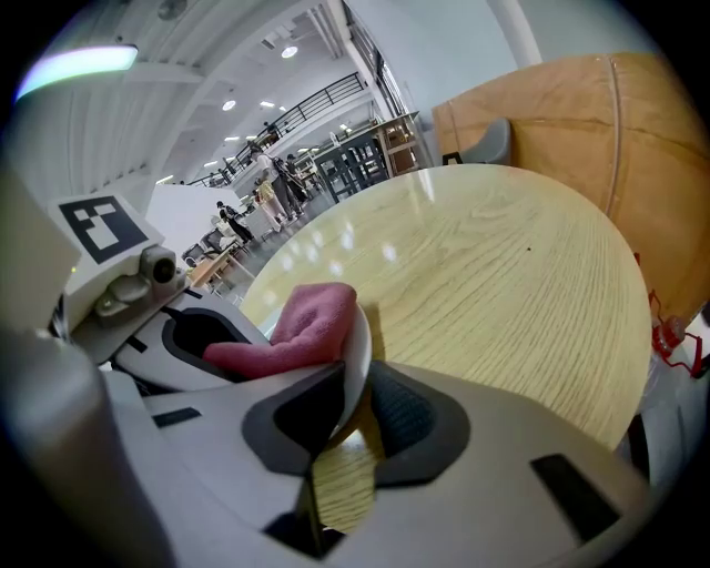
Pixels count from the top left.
Where along the depth axis is the surface at <435, 350>, counting from the camera?
The z-distance from the camera to the surface at <435, 350> is 9.8 centimeters.

Give me the depth of the surface at <332, 353>.
From the viewpoint of this photo, the surface at <332, 353> is 10.2 centimeters away.

Compare the depth of the surface at <455, 200> and the surface at <452, 367>; which is closer to the camera?
For the surface at <455, 200> versus the surface at <452, 367>, closer to the camera is the surface at <452, 367>.

Which sits in front relative to the camera, the surface at <346, 315> or the surface at <276, 361>?
When the surface at <346, 315> and the surface at <276, 361> are compared by distance to the camera, the closer is the surface at <276, 361>.

